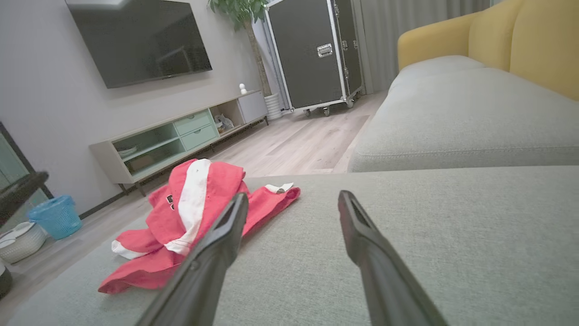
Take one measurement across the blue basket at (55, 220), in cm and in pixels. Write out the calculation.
Physical span ≈ 28.8 cm
Endpoints: (47, 200), (62, 237)
Apparent span = √((62 - 47)² + (237 - 200)²) = 40 px
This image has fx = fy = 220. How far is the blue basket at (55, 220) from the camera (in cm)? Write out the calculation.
Distance = focal length × physical span / apparent span = 220 × 28.8 / 40 = 158.4 cm
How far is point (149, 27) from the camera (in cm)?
202.4
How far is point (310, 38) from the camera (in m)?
2.310
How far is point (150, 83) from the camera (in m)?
2.135
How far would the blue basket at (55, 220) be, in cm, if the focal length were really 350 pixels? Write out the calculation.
Distance = focal length × physical span / apparent span = 350 × 28.8 / 40 = 252.0 cm
